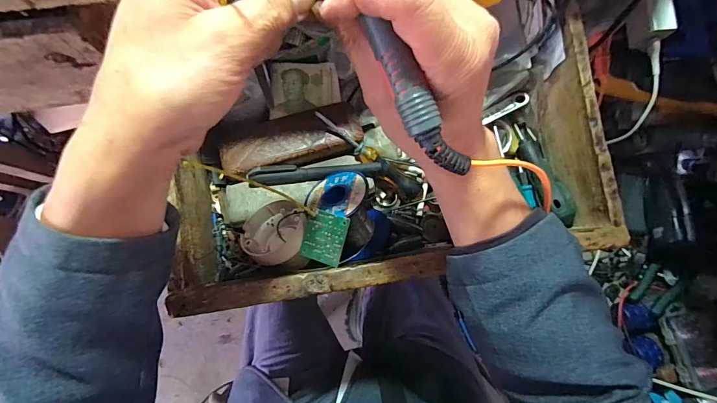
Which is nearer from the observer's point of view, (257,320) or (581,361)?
(581,361)

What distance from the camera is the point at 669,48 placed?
2.047 ft

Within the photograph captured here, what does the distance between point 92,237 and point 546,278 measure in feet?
0.890

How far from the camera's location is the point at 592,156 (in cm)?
34.9

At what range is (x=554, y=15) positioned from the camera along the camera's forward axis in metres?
0.363

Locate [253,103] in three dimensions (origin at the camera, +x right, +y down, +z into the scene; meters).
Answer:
(-0.108, -0.101, 0.398)

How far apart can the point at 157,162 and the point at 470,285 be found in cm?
21.9

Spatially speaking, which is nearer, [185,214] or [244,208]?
[185,214]

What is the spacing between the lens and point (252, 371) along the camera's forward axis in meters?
0.518

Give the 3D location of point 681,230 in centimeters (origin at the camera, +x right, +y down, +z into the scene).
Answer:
(44.4, 4.0, 53.0)

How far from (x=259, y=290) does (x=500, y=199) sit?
200mm

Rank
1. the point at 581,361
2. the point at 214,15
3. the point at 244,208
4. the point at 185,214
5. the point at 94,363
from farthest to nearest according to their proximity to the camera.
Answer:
the point at 244,208
the point at 185,214
the point at 581,361
the point at 94,363
the point at 214,15

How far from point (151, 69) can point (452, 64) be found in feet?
0.448

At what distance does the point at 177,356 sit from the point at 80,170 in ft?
3.252

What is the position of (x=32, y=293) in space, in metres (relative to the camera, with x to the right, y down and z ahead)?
(-0.162, 0.046, 0.192)

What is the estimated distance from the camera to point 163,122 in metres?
0.175

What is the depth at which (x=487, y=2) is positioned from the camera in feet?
0.845

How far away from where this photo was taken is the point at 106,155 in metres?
0.173

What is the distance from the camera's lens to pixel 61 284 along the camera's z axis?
19.3 cm

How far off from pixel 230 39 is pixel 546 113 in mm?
342

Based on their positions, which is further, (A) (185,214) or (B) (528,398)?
(A) (185,214)

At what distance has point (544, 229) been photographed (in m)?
0.267

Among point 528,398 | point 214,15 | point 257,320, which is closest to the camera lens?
point 214,15
